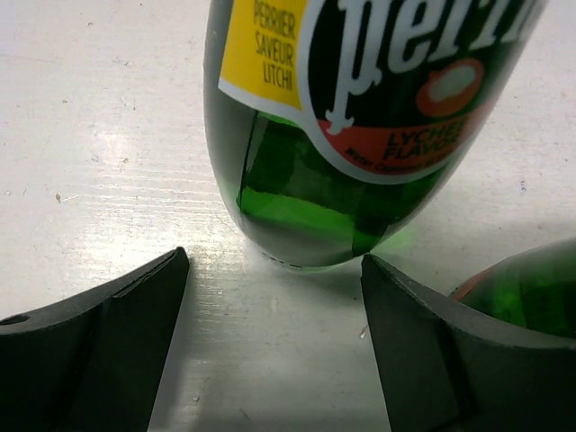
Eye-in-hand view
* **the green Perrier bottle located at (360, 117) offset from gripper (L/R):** 2 centimetres to the right
